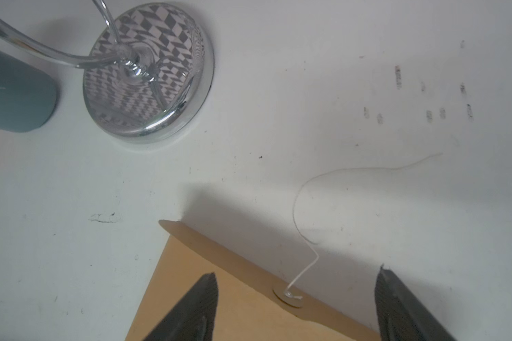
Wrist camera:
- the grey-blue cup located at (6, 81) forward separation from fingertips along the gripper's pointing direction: 174mm
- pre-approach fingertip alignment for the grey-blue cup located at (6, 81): Left: 281mm, up: 40mm
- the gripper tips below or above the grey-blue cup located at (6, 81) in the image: Below
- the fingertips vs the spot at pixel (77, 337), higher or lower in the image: Higher
